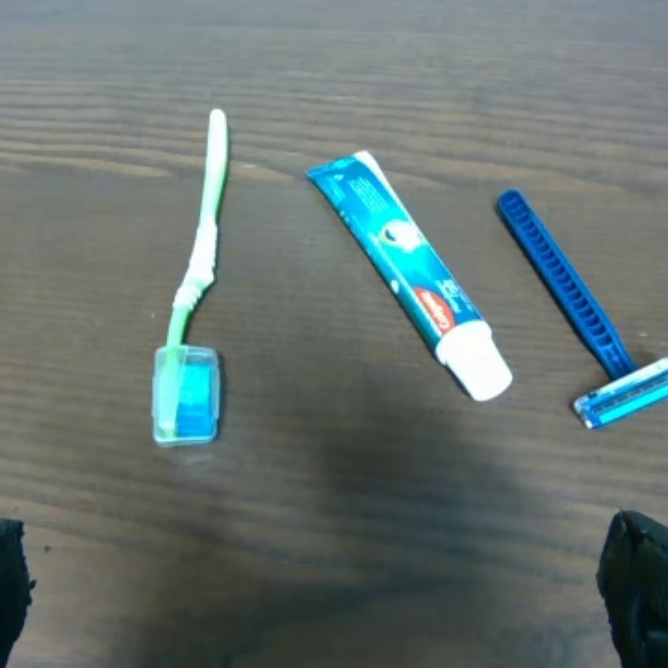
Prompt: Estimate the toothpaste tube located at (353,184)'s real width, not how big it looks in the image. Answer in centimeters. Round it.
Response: 2

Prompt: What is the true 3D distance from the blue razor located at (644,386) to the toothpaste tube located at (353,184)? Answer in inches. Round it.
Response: 6

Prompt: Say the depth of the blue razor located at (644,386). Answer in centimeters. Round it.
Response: 21

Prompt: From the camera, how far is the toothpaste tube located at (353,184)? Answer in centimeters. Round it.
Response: 27

